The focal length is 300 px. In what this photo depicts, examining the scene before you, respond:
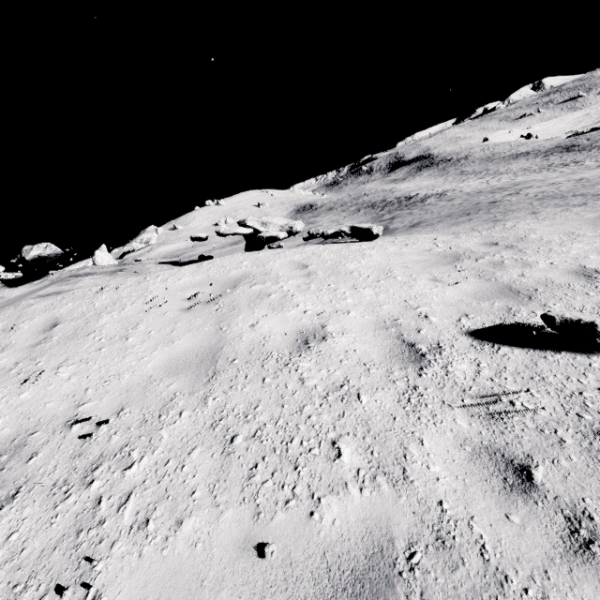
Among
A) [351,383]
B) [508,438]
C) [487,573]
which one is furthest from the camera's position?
[351,383]

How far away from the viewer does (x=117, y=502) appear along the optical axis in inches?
88.6

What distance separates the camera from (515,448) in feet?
7.00

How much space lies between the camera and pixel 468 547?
5.44ft

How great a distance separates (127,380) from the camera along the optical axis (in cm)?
348

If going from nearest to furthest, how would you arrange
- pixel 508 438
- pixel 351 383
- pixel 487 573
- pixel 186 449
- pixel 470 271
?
1. pixel 487 573
2. pixel 508 438
3. pixel 186 449
4. pixel 351 383
5. pixel 470 271

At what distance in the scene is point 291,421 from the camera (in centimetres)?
248

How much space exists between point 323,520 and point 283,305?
2718 millimetres

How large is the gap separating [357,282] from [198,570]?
395 cm

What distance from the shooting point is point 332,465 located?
2.10 m

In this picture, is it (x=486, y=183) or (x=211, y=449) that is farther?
(x=486, y=183)

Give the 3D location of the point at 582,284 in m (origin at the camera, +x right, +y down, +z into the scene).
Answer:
(3.86, -0.21, 4.10)

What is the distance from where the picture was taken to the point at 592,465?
1.92m

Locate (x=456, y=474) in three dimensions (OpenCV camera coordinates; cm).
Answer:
(106, 118, 203)

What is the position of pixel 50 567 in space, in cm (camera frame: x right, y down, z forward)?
(-165, 176, 198)

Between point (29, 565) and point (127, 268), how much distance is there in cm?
786

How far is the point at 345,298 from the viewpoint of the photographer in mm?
4375

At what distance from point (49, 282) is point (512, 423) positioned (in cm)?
1076

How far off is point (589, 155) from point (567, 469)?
2817 inches

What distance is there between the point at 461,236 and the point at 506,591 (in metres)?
7.17

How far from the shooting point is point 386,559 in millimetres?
1618
